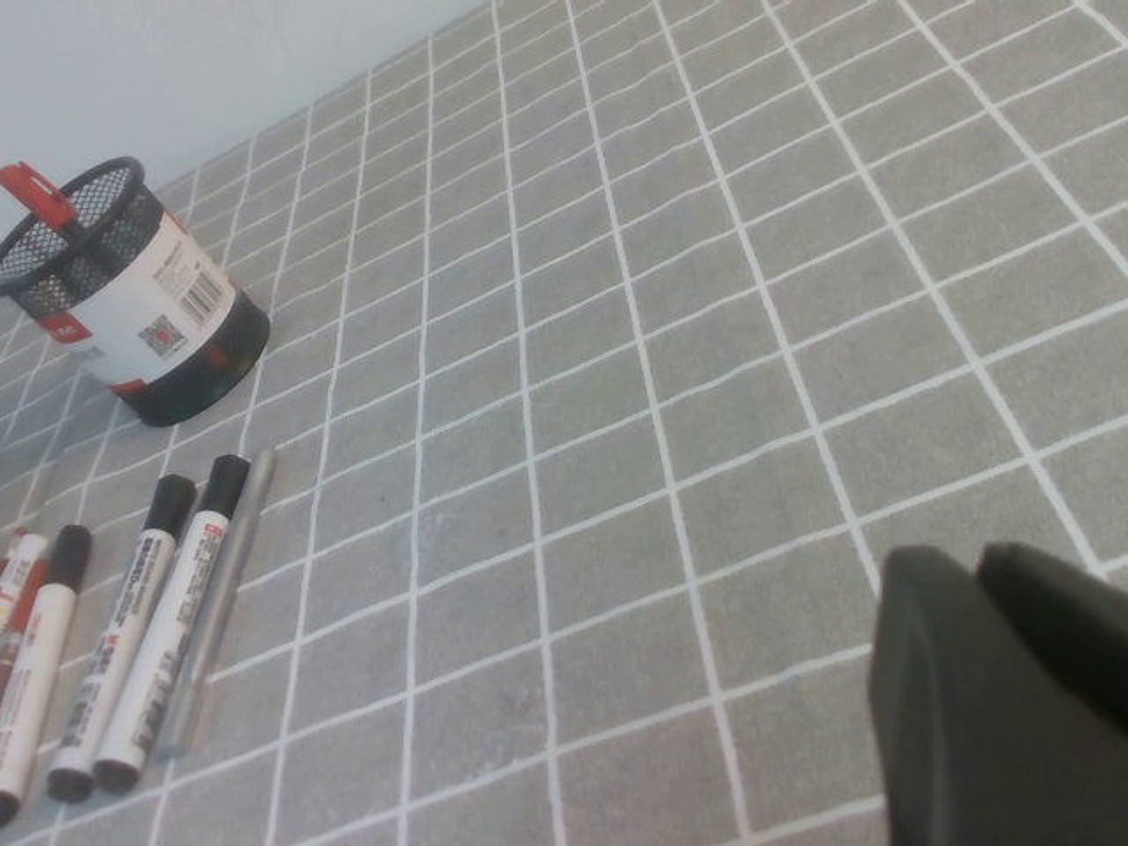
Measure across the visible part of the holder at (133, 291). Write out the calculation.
True span ≈ 7.7 cm
Edge pixels: (50, 334), (180, 225)
Apparent span = √((180 − 50)² + (334 − 225)²) = 170 px
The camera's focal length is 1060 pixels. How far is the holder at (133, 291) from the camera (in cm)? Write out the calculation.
Depth = focal length × true span / apparent span = 1060 × 7.7 / 170 = 48.0 cm
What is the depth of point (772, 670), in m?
0.273
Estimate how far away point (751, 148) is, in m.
0.439
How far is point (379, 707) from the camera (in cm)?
33.5
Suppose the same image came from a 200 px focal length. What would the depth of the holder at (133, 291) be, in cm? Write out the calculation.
Depth = focal length × true span / apparent span = 200 × 7.7 / 170 = 9.1 cm
